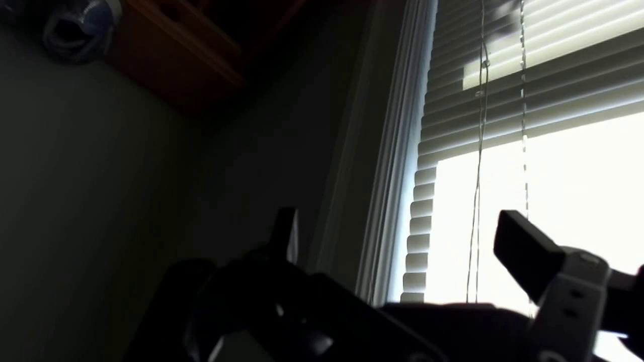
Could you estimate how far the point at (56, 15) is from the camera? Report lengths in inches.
Approx. 24.0 inches
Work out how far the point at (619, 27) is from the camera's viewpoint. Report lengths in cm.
Approx. 37.6 centimetres
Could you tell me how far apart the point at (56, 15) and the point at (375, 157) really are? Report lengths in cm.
Approx. 57.6 centimetres
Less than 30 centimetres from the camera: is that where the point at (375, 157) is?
No
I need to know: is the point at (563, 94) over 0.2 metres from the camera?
Yes
